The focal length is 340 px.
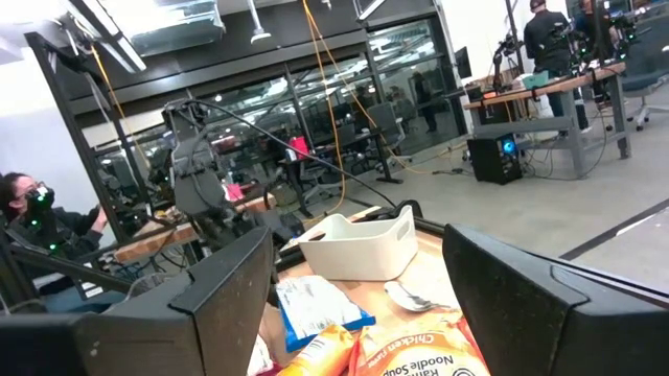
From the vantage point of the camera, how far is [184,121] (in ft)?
2.01

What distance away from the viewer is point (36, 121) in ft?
7.12

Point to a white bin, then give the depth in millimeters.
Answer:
(355, 242), 548 millimeters

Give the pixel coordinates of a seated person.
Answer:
[77, 225]

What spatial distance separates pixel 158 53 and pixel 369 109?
274.6 cm

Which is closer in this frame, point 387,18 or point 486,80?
point 486,80

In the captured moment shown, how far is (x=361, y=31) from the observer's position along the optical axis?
4.78 m

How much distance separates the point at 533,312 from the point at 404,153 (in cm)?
519.3

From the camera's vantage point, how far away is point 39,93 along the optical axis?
2132 mm

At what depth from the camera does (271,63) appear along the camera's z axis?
14.400ft

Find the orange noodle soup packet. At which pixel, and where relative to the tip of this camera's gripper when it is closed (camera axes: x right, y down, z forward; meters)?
[387,354], offset (0.043, 0.149, 0.224)

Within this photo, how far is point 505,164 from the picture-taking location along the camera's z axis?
3286mm

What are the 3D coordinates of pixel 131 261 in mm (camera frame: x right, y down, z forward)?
(-937, 357, 1572)

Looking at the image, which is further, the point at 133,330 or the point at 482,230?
the point at 482,230

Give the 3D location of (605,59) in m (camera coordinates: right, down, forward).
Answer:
(2.281, -1.052, 2.807)

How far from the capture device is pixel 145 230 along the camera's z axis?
1.87m

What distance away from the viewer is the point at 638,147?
10.525 feet

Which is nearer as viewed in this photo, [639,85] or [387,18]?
[639,85]

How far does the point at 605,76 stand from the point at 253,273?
3566 mm

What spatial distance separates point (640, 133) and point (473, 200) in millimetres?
2097
